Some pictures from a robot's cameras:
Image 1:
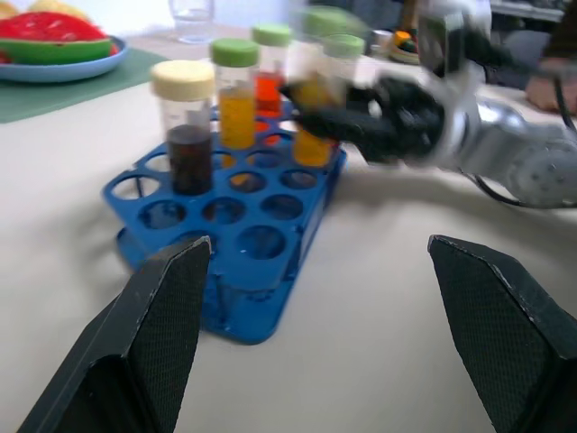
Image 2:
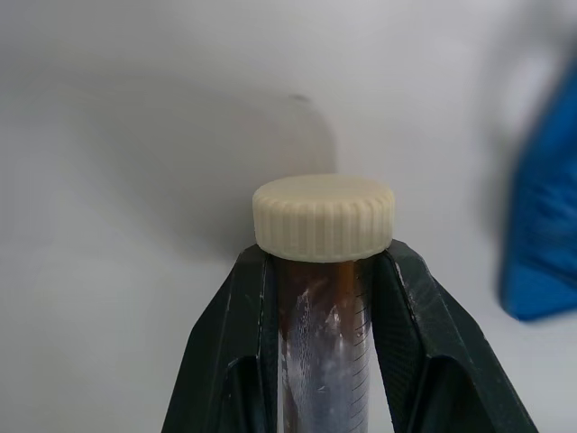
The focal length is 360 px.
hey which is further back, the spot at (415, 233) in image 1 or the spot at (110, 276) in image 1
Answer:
the spot at (415, 233) in image 1
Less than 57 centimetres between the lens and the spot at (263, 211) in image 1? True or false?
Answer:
true
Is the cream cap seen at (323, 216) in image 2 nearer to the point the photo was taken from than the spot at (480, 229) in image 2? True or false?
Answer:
true
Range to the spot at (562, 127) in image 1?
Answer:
27.5 centimetres
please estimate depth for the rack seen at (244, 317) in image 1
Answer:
20.6 centimetres
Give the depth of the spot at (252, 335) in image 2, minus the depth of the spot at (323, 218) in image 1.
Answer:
-23.3 centimetres
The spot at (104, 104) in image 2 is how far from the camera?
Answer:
8.2 centimetres
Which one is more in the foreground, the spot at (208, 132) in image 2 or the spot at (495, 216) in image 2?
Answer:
the spot at (208, 132) in image 2
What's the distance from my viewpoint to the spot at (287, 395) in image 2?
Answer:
9.3 centimetres
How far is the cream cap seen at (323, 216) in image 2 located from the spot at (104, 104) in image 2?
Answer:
5.7 centimetres
